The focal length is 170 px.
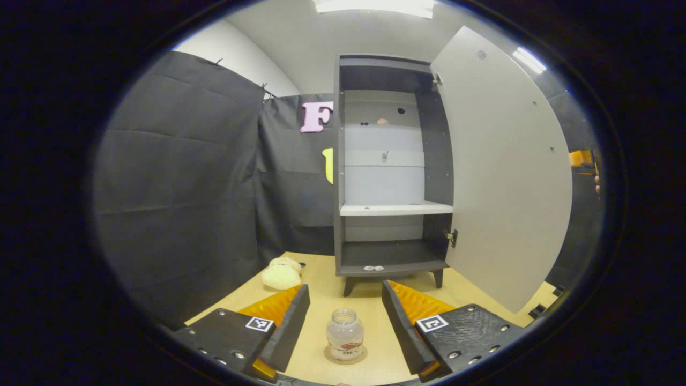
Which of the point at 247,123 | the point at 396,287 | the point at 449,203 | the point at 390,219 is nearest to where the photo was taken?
the point at 396,287

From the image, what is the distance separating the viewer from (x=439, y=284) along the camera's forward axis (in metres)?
0.506

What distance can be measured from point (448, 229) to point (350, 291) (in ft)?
1.417

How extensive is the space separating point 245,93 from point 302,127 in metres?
0.652

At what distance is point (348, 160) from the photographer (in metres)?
0.744

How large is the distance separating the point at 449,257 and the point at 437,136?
0.492m

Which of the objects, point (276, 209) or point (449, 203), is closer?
point (449, 203)

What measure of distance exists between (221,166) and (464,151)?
4.317 feet

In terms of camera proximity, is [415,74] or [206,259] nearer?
[415,74]

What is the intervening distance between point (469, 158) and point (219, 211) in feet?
4.366

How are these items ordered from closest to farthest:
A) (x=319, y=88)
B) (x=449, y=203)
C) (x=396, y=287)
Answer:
1. (x=396, y=287)
2. (x=449, y=203)
3. (x=319, y=88)

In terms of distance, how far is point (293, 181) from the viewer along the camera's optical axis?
1177 millimetres

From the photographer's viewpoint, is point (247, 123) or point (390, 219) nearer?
point (390, 219)

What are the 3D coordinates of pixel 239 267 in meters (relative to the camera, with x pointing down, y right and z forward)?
(0.589, -0.751, 0.973)

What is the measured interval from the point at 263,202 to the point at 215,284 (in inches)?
31.37

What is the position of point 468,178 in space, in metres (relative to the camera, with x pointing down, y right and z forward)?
(-0.052, 0.335, 0.370)

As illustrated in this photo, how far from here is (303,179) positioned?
1.184m

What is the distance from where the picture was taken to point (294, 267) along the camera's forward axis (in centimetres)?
69.5

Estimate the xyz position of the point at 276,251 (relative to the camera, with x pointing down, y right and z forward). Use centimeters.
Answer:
(48.2, -51.4, 117.1)

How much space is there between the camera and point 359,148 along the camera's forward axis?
29.20 inches

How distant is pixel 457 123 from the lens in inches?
15.08

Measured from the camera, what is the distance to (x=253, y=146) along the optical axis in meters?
1.144

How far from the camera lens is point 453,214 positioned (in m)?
0.456
